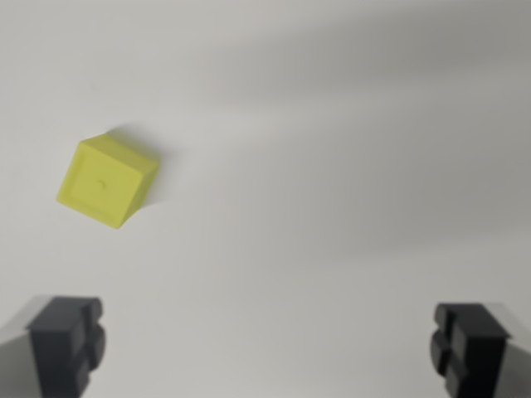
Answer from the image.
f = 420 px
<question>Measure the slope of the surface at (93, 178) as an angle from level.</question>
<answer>1 deg.</answer>
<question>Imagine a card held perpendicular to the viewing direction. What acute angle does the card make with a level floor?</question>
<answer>15 deg.</answer>
